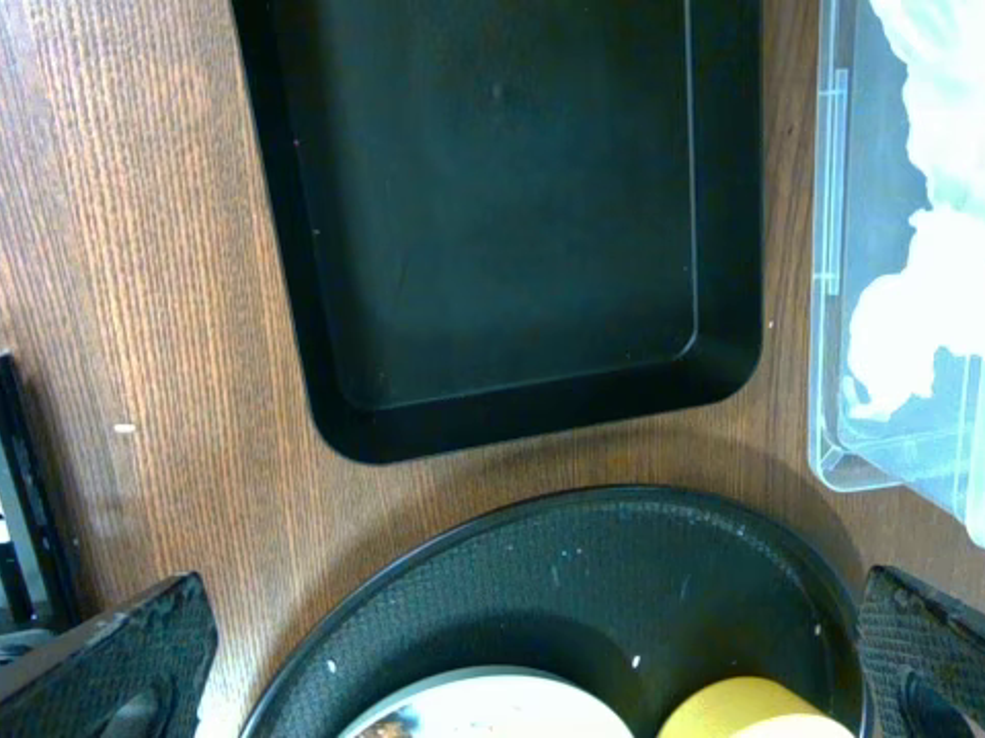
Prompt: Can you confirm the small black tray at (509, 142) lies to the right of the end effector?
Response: No.

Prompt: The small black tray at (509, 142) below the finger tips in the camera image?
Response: No.

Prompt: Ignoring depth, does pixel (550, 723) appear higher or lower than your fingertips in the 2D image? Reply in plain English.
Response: Pixel (550, 723) is lower in the 2D image.

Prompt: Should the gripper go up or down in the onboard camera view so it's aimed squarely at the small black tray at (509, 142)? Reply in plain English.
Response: Up, toward the small black tray at (509, 142).

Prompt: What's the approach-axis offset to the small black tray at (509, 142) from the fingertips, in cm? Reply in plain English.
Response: About 22 centimetres, forward only.

